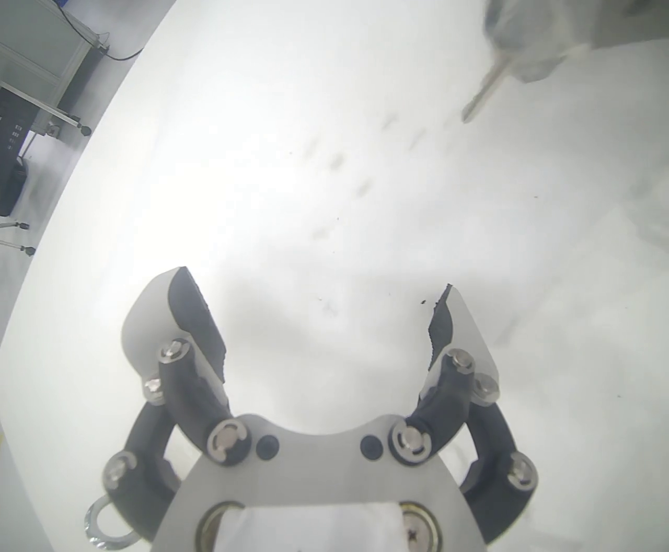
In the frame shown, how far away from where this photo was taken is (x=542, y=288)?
0.381 ft

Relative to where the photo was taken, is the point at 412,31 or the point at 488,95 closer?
the point at 488,95

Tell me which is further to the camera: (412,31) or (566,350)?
(412,31)

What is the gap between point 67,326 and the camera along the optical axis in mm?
256

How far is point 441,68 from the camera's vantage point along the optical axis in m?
0.146

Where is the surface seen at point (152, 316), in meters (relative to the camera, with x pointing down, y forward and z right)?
(0.013, 0.077, -0.054)

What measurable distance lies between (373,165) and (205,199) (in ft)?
0.454

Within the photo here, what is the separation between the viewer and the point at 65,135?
1.871 meters

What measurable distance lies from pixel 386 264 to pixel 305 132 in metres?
0.112

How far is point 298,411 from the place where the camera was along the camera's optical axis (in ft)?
0.500

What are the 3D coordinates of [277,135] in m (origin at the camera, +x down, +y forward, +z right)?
(-0.105, 0.185, -0.036)

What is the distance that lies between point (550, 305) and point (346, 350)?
10.4 centimetres

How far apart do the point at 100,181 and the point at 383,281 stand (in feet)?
1.097

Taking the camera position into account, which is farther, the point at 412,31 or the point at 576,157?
the point at 412,31

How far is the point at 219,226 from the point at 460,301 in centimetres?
17.3

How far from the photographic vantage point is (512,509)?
0.058m

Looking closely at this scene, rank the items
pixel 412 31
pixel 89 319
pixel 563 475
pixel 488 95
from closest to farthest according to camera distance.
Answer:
1. pixel 563 475
2. pixel 488 95
3. pixel 412 31
4. pixel 89 319

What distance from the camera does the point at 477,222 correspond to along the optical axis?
0.423 feet

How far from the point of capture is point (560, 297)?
4.45 inches

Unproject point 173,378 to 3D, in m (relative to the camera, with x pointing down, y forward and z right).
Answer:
(0.028, 0.067, -0.041)

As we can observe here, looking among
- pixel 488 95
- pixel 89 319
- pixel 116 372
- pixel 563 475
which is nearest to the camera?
pixel 563 475

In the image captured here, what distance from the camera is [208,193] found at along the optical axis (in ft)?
0.667

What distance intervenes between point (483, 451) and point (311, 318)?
0.341 ft
